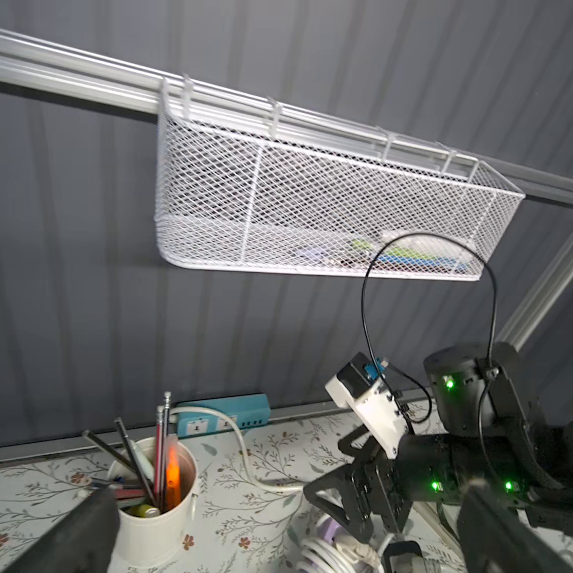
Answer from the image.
Compute the displacement from the fingertips to the pen cup in the end-effector frame. Measure in inches. -> 6.0 in to the left / 11.7 in down / 6.6 in forward
